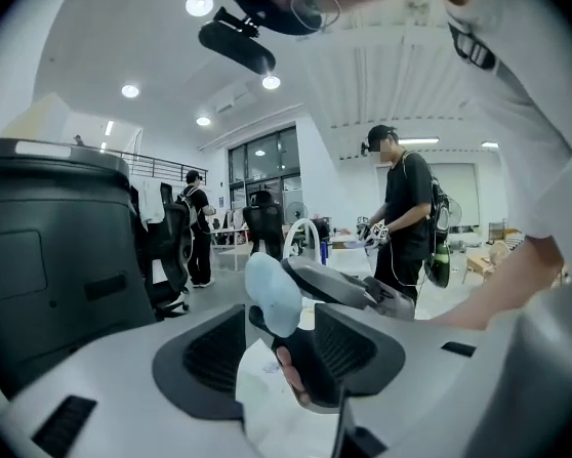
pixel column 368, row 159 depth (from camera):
13.5 ft
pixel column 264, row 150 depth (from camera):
17.9 ft
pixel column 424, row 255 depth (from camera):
2.4 ft
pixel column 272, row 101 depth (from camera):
14.0 ft
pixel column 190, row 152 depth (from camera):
17.7 ft
